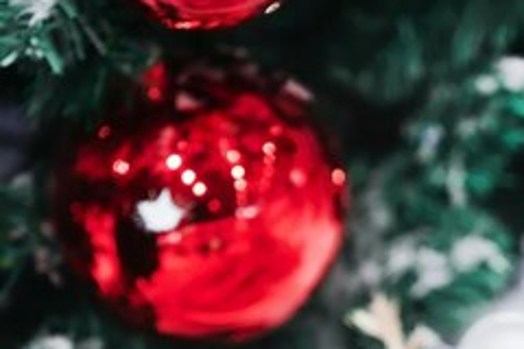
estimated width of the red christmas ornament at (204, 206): 8.3 cm.
